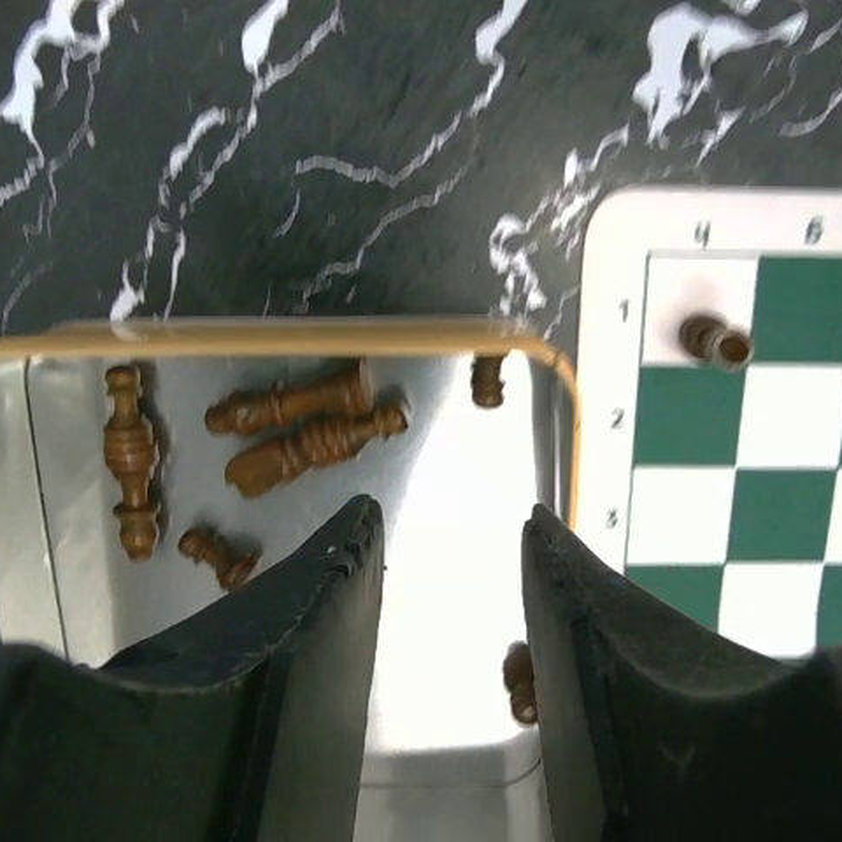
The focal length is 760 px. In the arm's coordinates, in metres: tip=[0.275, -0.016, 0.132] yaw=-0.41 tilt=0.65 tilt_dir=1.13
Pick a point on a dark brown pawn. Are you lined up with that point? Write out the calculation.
Dark brown pawn: pixel (486, 381)
Where the gripper would land if lowered vertically: (446, 403)
Gap right in the image ≈ 0.013 m
Gap up in the image ≈ 0.010 m
Image right, in the arm's axes = (cos(yaw), sin(yaw)) = (cos(-0.41), sin(-0.41)) = (0.917, -0.399)
Image up, in the arm's axes = (-sin(yaw), cos(yaw)) = (0.399, 0.917)
Move = gap right × image right + gap up × image up = 0.013 × (0.917, -0.399) + 0.010 × (0.399, 0.917) = (0.016, 0.004) m
Target = tip + move = (0.275, -0.016) + (0.016, 0.004) = (0.291, -0.012) m
Length of the move = √(0.016² + 0.004²) = 0.016 m
Lined up (within 0.02 m)? 0.016 < 0.02, so yes
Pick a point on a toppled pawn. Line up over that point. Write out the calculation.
Toppled pawn: pixel (713, 341)
Where the gripper would land if lowered vertically: (446, 403)
Gap right in the image ≈ 0.081 m
Gap up in the image ≈ 0.025 m
Image right, in the arm's axes = (cos(yaw), sin(yaw)) = (cos(-0.41), sin(-0.41)) = (0.917, -0.399)
Image up, in the arm's axes = (-sin(yaw), cos(yaw)) = (0.399, 0.917)
Move = gap right × image right + gap up × image up = 0.081 × (0.917, -0.399) + 0.025 × (0.399, 0.917) = (0.084, -0.009) m
Target = tip + move = (0.275, -0.016) + (0.084, -0.009) = (0.359, -0.025) m
Length of the move = √(0.084² + (-0.009)²) = 0.084 m
Lined up before moving (within 0.02 m)? 0.084 ≥ 0.02, so no
